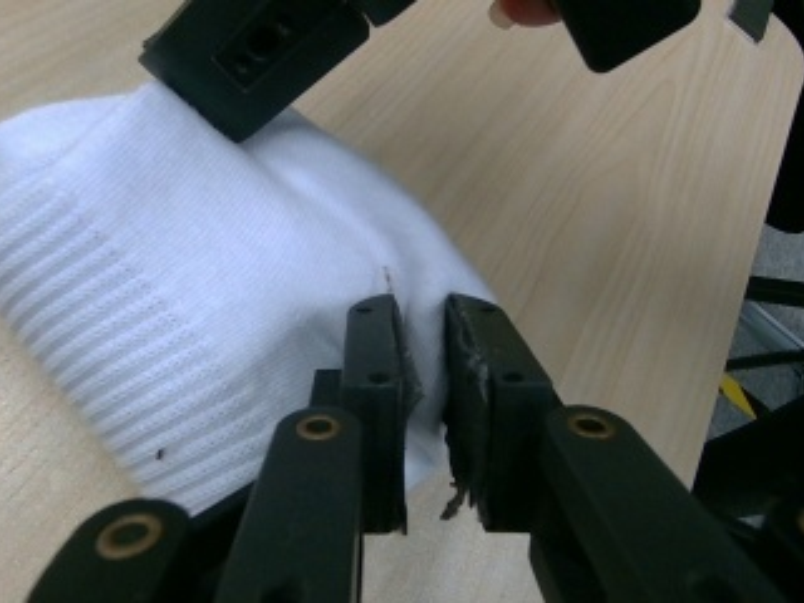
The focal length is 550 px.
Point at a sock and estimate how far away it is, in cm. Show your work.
Location: (184, 287)
Endpoints: (79, 404), (376, 168)
Size in pixels = sqrt((376 - 79)^2 + (404 - 168)^2) = 379 px
Actual size ≈ 6.9 cm
Distance = focal length * actual size / size in pixels = 550 * 6.9 / 379 = 10.0 cm
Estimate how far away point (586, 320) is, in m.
0.174
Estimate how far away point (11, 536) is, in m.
0.103
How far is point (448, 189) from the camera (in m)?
0.172
